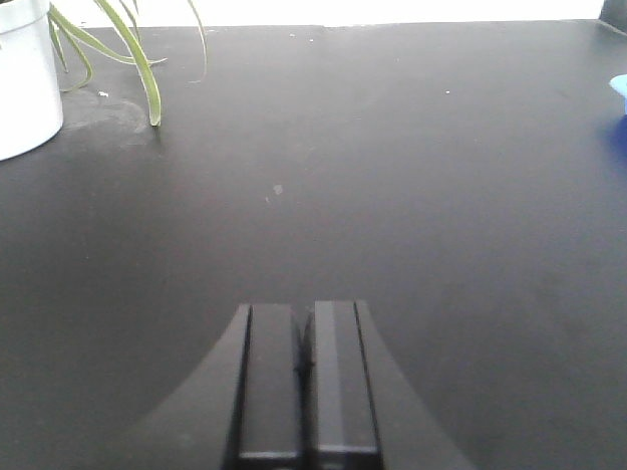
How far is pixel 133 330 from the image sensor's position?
29.1cm

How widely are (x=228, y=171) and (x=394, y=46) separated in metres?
0.380

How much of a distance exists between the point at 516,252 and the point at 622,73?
402 millimetres

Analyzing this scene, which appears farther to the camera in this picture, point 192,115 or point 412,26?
point 412,26

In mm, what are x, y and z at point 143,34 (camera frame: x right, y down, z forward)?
(-259, -306, 740)

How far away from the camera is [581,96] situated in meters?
0.547

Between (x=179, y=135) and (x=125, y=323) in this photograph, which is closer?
(x=125, y=323)

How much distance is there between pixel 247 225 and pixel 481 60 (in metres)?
0.435

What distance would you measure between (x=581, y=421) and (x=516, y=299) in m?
0.080

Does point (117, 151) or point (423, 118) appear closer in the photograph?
point (117, 151)

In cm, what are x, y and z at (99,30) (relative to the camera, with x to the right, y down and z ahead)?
(-33.6, -32.2, 76.2)

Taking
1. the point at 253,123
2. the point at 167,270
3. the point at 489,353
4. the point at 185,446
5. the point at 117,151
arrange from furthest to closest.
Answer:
the point at 253,123 → the point at 117,151 → the point at 167,270 → the point at 489,353 → the point at 185,446

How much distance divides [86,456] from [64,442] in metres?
0.016

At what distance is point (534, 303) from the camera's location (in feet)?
1.009

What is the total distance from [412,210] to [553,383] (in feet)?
0.524

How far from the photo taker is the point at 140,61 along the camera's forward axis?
51.2 cm

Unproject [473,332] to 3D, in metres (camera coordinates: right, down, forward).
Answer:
(0.091, 0.056, 0.290)

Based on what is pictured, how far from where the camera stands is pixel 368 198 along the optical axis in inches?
15.59

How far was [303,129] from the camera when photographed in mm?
490

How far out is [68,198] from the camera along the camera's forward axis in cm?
39.5

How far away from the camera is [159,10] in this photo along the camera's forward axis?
75.8 centimetres

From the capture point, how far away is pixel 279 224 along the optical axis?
37.0 cm

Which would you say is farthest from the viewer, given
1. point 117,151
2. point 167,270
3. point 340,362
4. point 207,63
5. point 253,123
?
point 207,63
